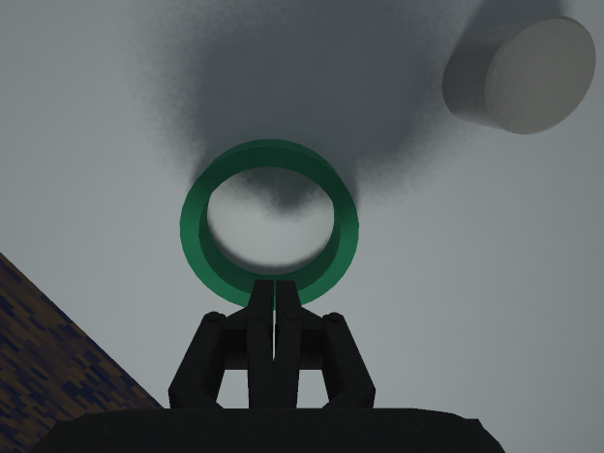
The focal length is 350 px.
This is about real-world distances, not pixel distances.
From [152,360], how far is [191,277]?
76 millimetres

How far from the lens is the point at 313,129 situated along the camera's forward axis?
0.624 ft

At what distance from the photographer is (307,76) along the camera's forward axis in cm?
18.0

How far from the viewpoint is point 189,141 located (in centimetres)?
18.8

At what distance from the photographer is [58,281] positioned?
0.709 ft

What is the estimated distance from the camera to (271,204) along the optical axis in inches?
8.08

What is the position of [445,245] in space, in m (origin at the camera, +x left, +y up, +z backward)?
(-0.090, -0.012, -0.223)

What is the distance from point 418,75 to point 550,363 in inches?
9.20

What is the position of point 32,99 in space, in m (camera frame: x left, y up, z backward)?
(0.139, 0.066, -0.175)

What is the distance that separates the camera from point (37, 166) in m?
0.188

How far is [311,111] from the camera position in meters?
0.187

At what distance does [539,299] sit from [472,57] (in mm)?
173

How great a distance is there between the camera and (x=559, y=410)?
287 mm

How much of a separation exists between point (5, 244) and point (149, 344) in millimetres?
108

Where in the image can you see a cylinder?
(521, 75)
